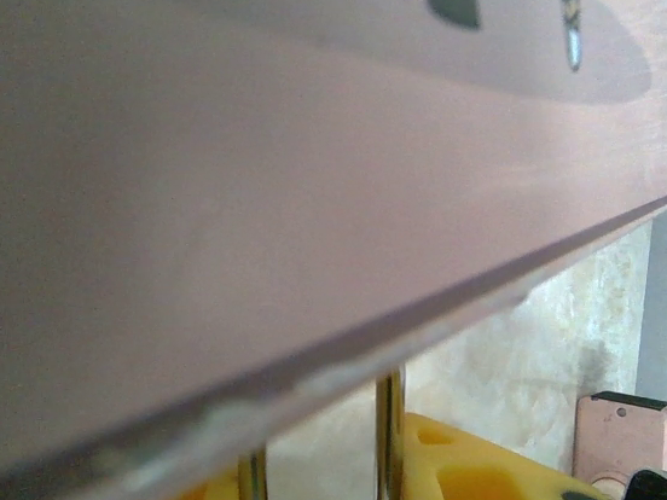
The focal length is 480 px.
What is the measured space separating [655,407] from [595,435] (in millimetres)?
41

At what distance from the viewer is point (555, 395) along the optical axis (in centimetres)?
30.2

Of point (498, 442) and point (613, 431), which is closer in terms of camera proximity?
point (498, 442)

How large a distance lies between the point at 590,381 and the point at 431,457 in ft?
1.136

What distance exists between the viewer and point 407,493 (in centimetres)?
6.3

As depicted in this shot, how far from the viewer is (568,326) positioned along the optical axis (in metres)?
0.319

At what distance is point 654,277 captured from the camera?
22.92 inches

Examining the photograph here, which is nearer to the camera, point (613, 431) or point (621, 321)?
point (613, 431)

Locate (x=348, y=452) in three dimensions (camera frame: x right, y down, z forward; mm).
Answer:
(5, 66, 153)

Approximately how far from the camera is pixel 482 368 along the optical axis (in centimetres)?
22.4

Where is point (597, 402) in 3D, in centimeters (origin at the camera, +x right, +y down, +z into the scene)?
(18.2, 10.6, 32.9)

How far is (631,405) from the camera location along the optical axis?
315 millimetres

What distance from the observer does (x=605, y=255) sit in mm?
388

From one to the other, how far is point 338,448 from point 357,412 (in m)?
0.013

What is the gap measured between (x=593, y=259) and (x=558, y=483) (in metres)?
0.343

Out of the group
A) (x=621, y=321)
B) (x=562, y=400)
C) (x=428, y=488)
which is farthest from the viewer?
(x=621, y=321)

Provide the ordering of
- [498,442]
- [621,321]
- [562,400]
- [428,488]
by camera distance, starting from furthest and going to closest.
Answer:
[621,321] → [562,400] → [498,442] → [428,488]

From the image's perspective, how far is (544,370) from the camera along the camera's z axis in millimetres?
287

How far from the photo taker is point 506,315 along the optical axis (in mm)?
244

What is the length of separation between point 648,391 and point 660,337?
6.5cm

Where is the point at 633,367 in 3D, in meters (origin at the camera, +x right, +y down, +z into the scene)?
(0.297, 0.117, 0.473)

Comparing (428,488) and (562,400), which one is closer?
(428,488)

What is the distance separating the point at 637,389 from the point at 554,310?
1.138 ft
